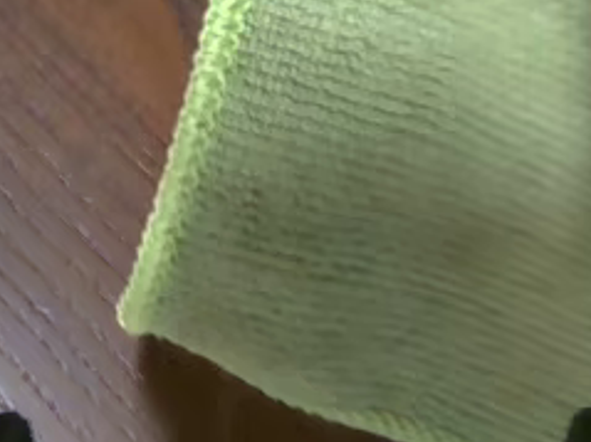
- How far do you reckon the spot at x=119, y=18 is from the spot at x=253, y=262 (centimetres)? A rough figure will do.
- 4 centimetres
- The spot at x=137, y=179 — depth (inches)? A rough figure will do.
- 5 inches
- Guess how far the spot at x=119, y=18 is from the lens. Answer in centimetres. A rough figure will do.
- 12 centimetres
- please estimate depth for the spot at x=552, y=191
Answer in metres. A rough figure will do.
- 0.12 metres
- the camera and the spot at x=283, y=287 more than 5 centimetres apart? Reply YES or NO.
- YES
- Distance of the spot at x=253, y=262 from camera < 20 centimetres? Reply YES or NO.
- YES
